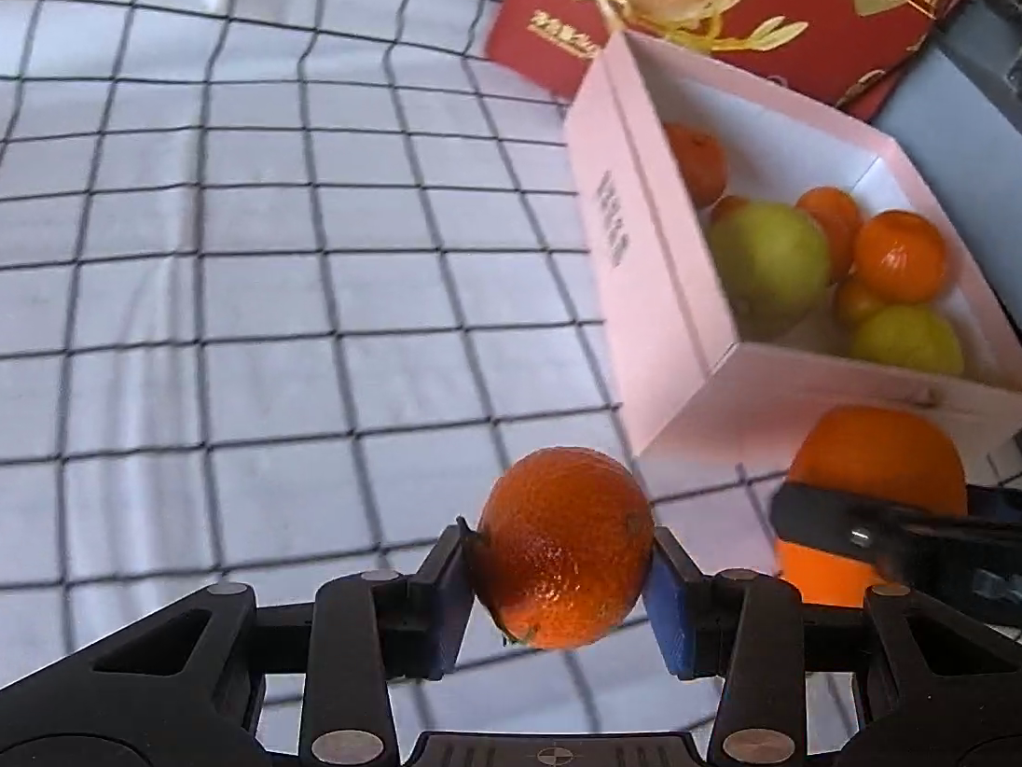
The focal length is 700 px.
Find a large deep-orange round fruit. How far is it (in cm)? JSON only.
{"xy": [562, 545], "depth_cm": 12.7}
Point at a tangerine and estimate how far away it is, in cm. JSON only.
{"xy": [900, 250], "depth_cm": 29.3}
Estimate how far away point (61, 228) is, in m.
0.211
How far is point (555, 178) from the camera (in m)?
0.330
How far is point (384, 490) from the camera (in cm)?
20.8
